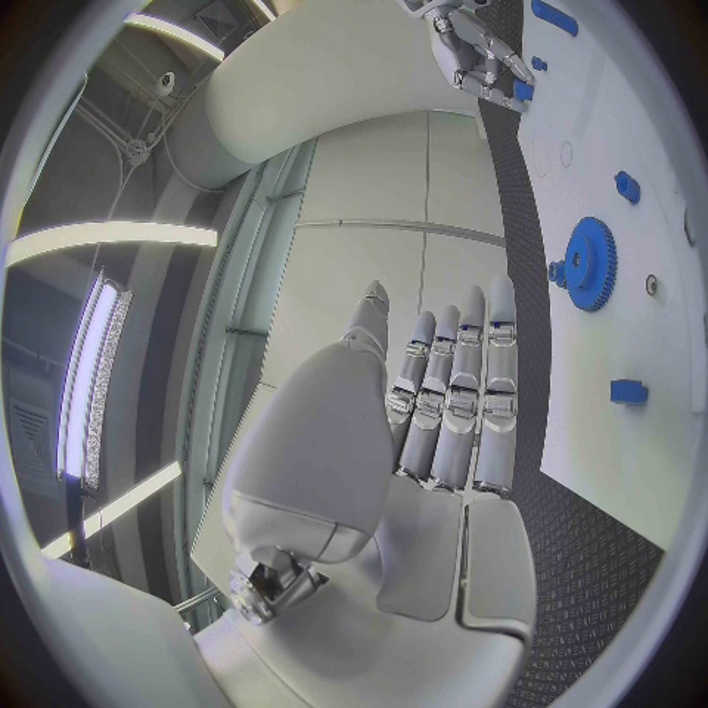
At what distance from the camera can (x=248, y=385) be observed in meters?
1.918

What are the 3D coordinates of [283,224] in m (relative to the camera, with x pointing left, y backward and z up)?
(0.827, -2.010, 1.212)

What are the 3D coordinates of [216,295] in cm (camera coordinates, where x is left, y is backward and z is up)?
(143.0, -171.7, 50.9)

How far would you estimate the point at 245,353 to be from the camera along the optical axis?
198.2 centimetres

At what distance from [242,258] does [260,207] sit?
0.576 m

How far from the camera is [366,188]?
1232 millimetres

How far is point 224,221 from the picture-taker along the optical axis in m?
1.588

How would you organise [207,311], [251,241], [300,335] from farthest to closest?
[251,241]
[207,311]
[300,335]

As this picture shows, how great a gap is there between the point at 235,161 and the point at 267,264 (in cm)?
95.5

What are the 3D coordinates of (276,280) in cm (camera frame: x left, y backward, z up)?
(82.0, -190.6, 63.2)

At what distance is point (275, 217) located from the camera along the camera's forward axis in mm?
2067

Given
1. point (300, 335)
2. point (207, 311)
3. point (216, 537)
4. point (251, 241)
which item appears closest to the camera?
point (216, 537)

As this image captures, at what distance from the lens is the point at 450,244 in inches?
40.68

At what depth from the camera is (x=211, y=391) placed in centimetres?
181.5

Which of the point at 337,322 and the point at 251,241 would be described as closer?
the point at 337,322

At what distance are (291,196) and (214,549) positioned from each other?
269.6 centimetres

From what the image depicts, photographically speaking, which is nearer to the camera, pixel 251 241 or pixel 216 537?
pixel 216 537

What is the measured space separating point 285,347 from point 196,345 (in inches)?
39.36

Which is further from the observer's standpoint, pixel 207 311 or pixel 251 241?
pixel 251 241

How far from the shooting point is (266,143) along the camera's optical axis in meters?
1.156

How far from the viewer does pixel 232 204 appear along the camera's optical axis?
1601 mm

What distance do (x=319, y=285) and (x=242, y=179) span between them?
5.069ft

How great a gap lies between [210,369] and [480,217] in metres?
2.527
